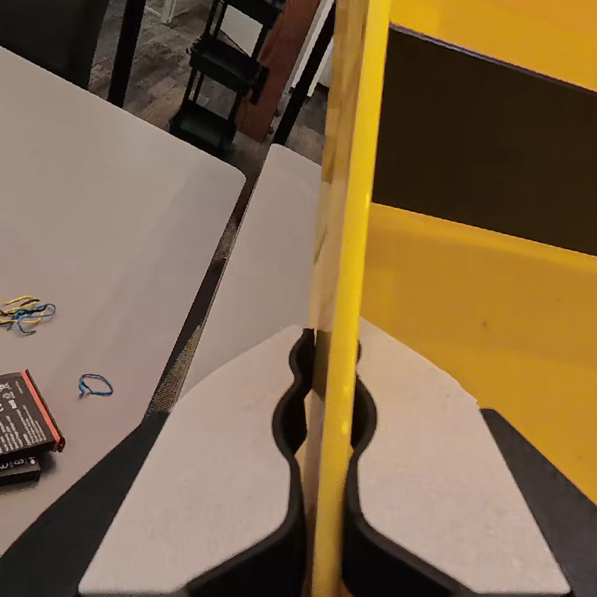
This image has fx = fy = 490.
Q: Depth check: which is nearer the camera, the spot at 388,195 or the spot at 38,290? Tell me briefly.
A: The spot at 388,195 is closer.
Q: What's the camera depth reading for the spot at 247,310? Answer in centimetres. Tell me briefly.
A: It's roughly 38.7 centimeters from the lens.
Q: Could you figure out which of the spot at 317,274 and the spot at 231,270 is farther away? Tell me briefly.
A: My answer is the spot at 231,270.
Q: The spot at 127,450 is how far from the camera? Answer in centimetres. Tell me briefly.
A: I'd estimate 8.4 centimeters.
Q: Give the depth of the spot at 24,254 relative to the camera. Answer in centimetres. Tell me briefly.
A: Around 41.0 centimeters.
